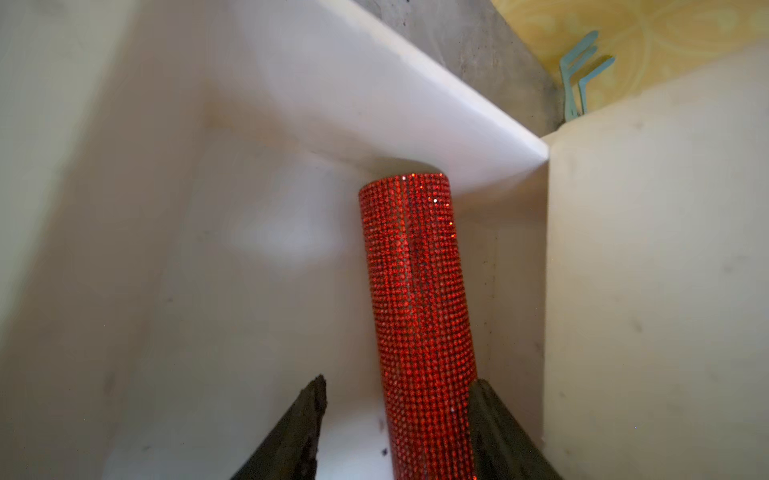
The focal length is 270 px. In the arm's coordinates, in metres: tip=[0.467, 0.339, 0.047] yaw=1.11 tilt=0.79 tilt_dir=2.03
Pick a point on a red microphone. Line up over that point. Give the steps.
Red microphone: at (420, 311)
Going straight down, the gripper lands at: (348, 364)
Offset right in the picture ~ 0.010 m
Offset up in the picture ~ 0.027 m
Picture right, in the arm's axes = (cos(yaw), sin(yaw)) = (cos(1.11), sin(1.11)) = (0.445, 0.896)
Picture up, in the arm's axes = (-sin(yaw), cos(yaw)) = (-0.896, 0.445)
Move = offset right * picture right + offset up * picture up = 0.010 * (0.445, 0.896) + 0.027 * (-0.896, 0.445) = (-0.020, 0.021) m
Goal = tip + move = (0.467, 0.339) + (-0.020, 0.021) = (0.447, 0.360) m
Distance to move = sqrt((-0.020)**2 + 0.021**2) = 0.029 m
Already lined up (within 0.02 m)? 0.029 >= 0.02, so no
